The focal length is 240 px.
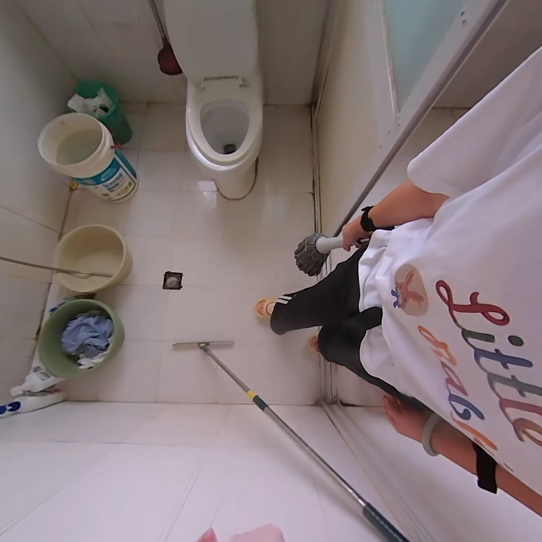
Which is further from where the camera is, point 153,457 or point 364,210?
point 153,457

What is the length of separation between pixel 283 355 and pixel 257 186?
3.394 feet

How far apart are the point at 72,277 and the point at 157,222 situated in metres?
0.535

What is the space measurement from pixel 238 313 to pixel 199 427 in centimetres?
58.2

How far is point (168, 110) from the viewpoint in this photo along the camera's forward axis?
5.323 feet

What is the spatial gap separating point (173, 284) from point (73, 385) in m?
0.683

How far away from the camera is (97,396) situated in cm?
121.1

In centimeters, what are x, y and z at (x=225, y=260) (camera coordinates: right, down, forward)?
(-27.1, -6.3, 141.6)

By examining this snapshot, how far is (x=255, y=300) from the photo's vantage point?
138.7 cm

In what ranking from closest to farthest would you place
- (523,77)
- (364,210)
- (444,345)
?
(523,77), (444,345), (364,210)

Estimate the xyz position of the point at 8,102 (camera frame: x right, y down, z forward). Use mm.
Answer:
(-1550, -993, 1415)

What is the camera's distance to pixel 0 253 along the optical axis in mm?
1159

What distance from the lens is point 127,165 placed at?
1.347 meters

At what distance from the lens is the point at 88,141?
123.8 cm

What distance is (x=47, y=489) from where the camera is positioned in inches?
22.49

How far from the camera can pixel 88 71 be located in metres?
1.436

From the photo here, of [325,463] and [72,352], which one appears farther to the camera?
[72,352]

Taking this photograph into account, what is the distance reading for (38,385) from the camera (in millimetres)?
1058

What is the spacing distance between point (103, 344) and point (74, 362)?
6.53 inches

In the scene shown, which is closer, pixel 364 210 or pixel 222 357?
pixel 364 210

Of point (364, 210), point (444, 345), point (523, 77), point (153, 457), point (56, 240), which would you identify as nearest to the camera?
point (523, 77)

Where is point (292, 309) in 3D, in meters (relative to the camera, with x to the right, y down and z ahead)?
(0.096, 0.172, 1.063)

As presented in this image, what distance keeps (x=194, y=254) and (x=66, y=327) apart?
2.334ft
